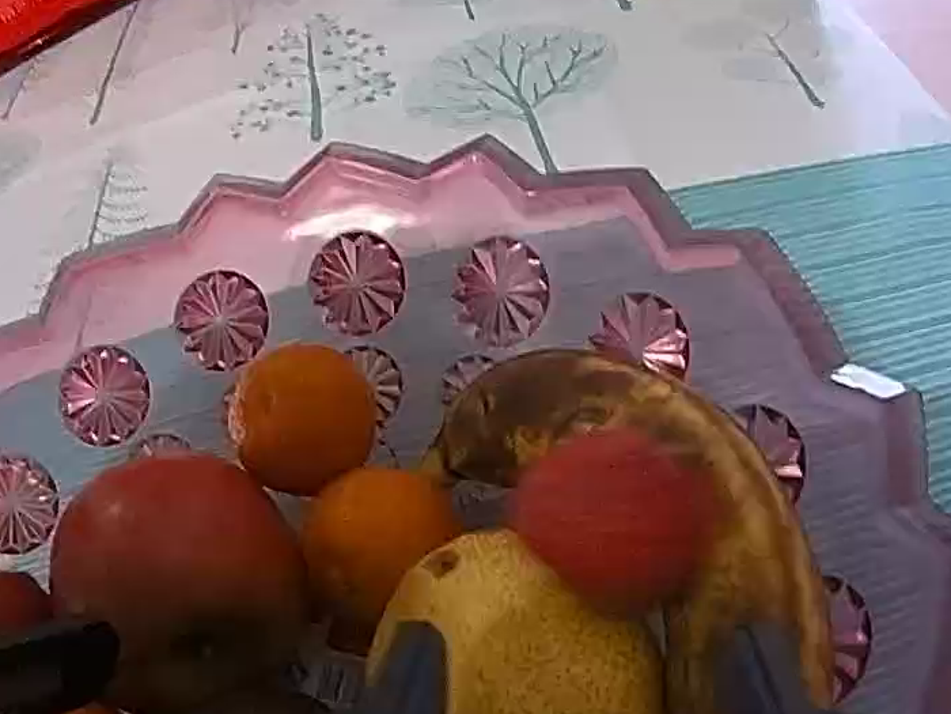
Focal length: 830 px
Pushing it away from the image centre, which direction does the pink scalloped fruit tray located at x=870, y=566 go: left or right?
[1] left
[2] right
2
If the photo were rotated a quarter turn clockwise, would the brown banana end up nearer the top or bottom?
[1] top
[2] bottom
2
